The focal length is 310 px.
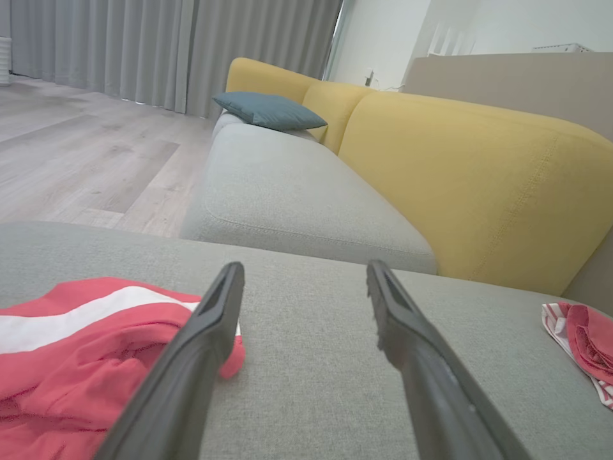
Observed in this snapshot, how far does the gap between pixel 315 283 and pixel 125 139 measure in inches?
82.36

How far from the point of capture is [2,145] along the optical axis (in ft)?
4.532

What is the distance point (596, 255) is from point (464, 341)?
2.111 feet

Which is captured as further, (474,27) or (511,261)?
(474,27)

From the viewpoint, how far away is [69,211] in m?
1.055

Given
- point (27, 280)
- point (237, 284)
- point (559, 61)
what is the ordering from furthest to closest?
point (559, 61) > point (27, 280) > point (237, 284)

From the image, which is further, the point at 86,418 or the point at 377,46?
the point at 377,46

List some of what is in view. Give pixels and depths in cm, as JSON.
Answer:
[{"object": "striped garment", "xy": [23, 357], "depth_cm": 17.8}, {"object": "grey seat", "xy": [290, 184], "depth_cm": 74.4}, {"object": "blue pillow", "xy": [267, 110], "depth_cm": 160.0}]

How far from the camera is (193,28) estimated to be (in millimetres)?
3122

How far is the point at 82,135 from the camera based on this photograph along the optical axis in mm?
1837

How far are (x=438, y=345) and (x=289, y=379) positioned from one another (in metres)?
0.195

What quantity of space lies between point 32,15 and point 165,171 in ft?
8.858

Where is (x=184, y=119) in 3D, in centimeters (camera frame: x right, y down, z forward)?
(-118.9, -107.2, 304.9)

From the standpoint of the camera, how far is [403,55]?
71.59 inches

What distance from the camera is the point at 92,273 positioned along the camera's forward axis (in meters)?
0.295

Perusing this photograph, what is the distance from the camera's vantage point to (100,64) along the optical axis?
10.074 ft

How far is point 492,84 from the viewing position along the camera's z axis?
1152 mm

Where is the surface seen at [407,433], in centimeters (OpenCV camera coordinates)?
(7.3, 14.8, 21.7)
